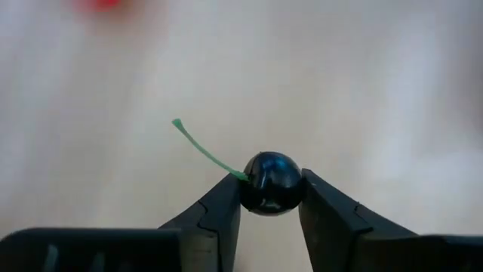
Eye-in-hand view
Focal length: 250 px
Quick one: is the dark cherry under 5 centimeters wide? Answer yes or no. Yes.
